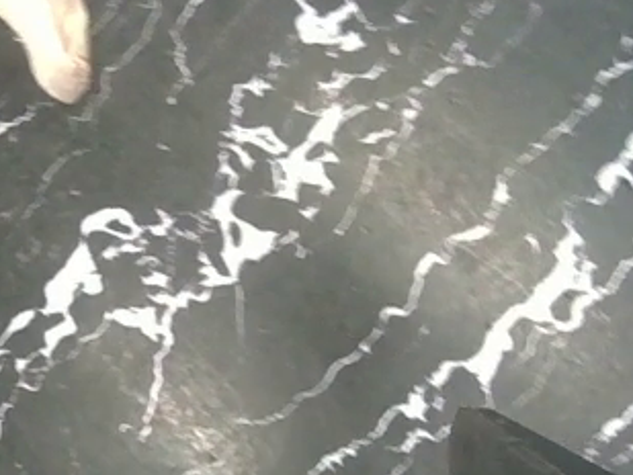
In this image, the depth of the spot at pixel (x=181, y=281) is roughly 34 centimetres.
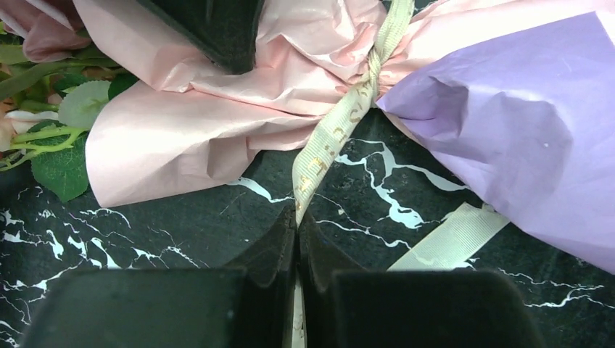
In this image, the depth of the spot at pixel (x=183, y=83) is roughly 15 centimetres.
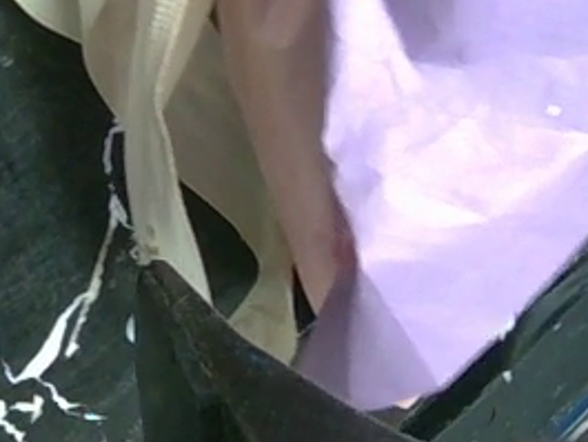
In this image, the depth of the spot at pixel (x=436, y=314) is roughly 14 centimetres.
